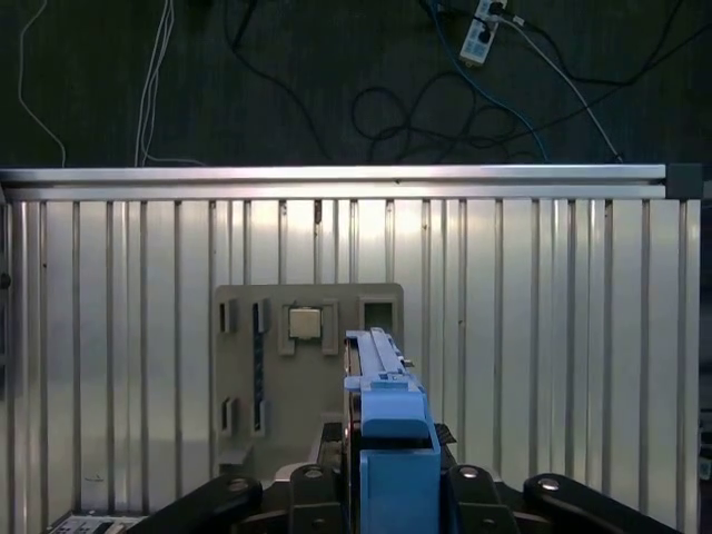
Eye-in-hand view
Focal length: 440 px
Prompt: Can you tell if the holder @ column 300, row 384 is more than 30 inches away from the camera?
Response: No.

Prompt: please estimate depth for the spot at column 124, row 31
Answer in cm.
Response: It's 135.8 centimeters away.

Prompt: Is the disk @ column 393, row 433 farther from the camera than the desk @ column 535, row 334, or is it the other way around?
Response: I think the desk.

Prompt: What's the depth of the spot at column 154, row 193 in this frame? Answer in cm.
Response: Somewhere near 49.9 centimeters.

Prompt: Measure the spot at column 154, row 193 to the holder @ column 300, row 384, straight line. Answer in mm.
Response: 272 millimeters

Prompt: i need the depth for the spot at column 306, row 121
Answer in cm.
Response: 133.0 centimeters, roughly.

